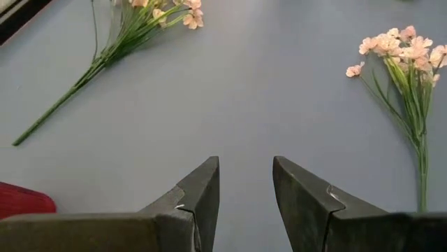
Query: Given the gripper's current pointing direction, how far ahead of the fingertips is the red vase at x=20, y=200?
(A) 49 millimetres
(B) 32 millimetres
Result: A
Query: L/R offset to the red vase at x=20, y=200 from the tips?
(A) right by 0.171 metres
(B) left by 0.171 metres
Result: B
